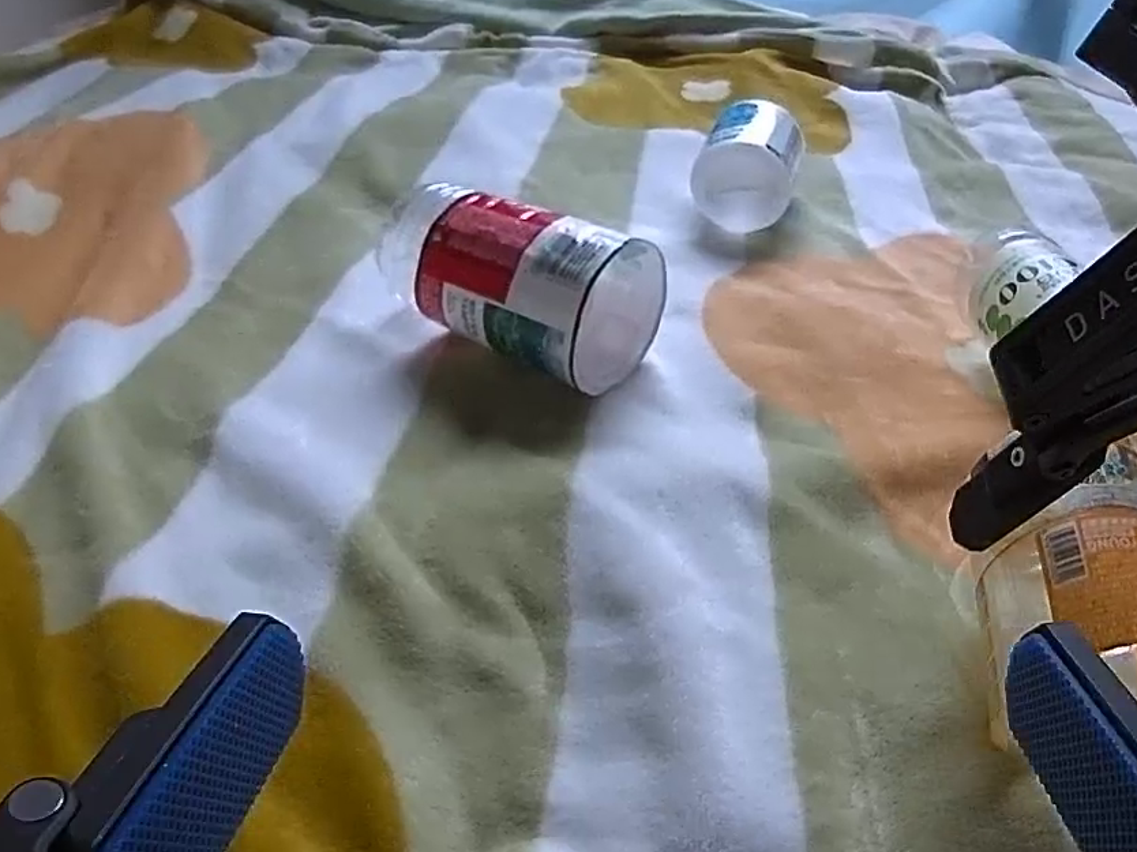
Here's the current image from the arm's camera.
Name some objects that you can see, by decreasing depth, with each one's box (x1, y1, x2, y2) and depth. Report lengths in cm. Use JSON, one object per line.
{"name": "small white bottle", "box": [690, 100, 804, 234], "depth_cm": 48.5}
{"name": "clear jar with red label", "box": [376, 184, 667, 395], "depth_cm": 31.5}

